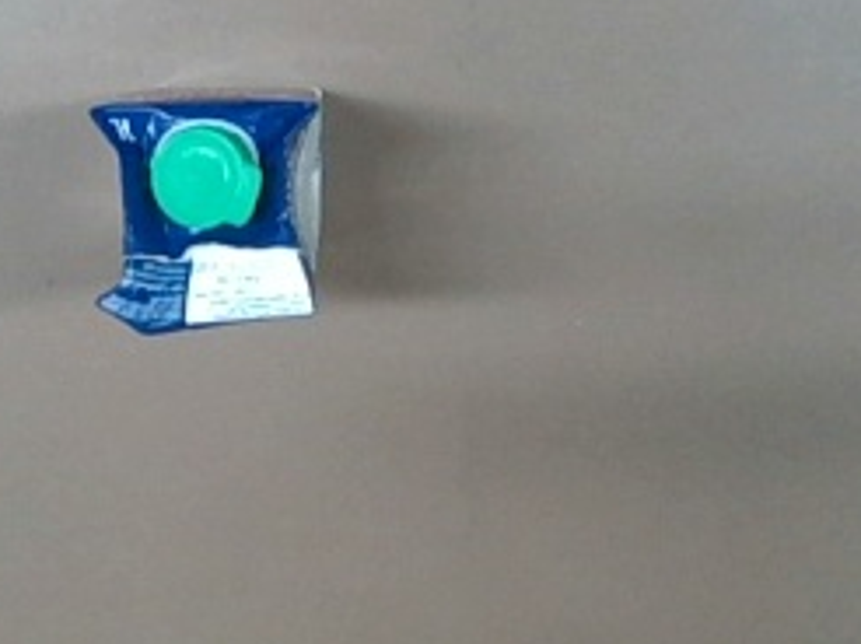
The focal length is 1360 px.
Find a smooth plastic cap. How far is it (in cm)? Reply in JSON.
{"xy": [208, 176], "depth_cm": 40.9}
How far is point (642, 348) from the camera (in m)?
0.62
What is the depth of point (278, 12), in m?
0.60
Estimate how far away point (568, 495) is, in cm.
63.1
